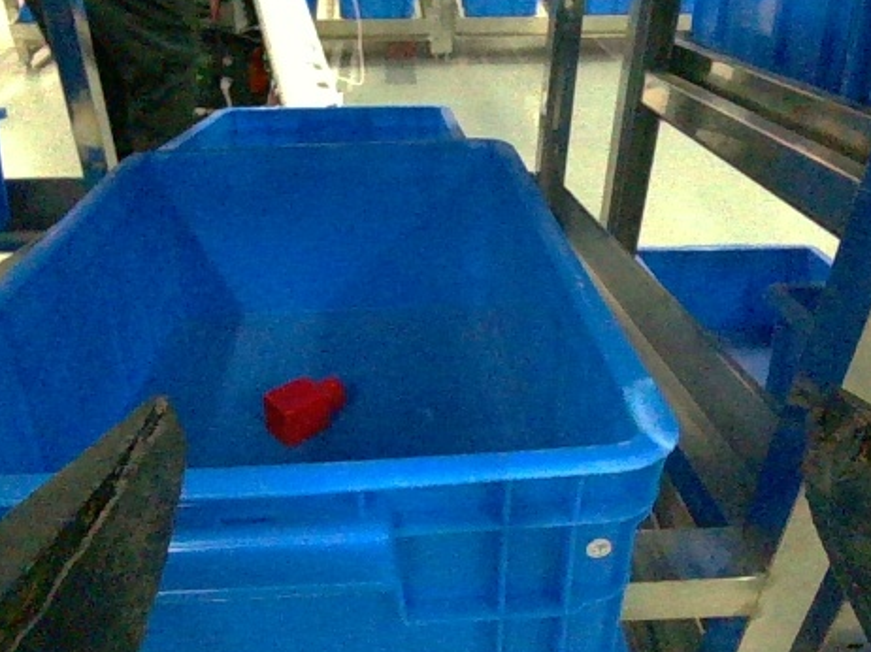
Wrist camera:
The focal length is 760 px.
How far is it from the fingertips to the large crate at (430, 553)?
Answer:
approximately 0.201 m
